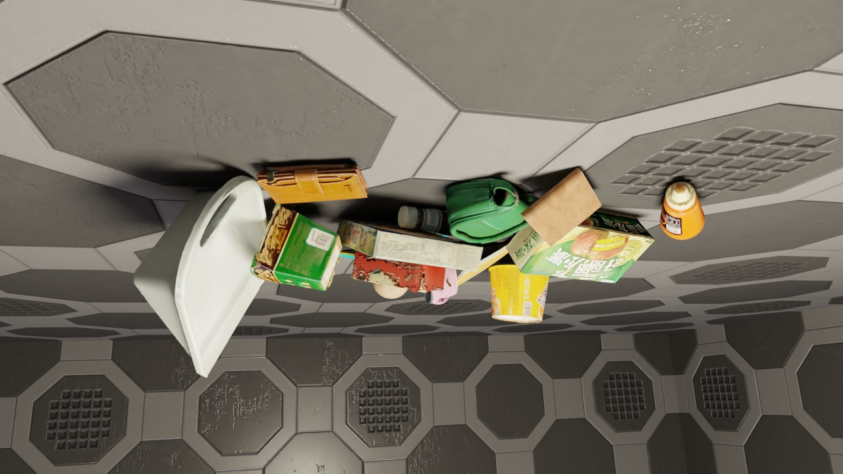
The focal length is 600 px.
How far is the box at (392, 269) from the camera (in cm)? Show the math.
Endpoints: (353, 266), (444, 282)
Actual span ≈ 17.3 cm
Span in the image = √((444 − 353)² + (282 − 266)²) = 92 px
Distance = focal length × actual span / span in the image = 600 × 17.3 / 92 = 112.8 cm
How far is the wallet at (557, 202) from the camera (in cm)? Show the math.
Endpoints: (534, 230), (590, 183)
Actual span ≈ 10.5 cm
Span in the image = √((590 − 534)² + (230 − 183)²) = 73 px
Distance = focal length × actual span / span in the image = 600 × 10.5 / 73 = 86.3 cm
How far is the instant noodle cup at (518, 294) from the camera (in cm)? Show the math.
Endpoints: (490, 293), (546, 293)
Actual span ≈ 12.4 cm
Span in the image = 546 − 490 = 56 px
Distance = focal length × actual span / span in the image = 600 × 12.4 / 56 = 132.9 cm
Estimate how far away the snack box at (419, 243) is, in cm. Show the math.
Endpoints: (339, 235), (481, 259)
Actual span ≈ 23.3 cm
Span in the image = √((481 − 339)² + (259 − 235)²) = 144 px
Distance = focal length × actual span / span in the image = 600 × 23.3 / 144 = 97.1 cm
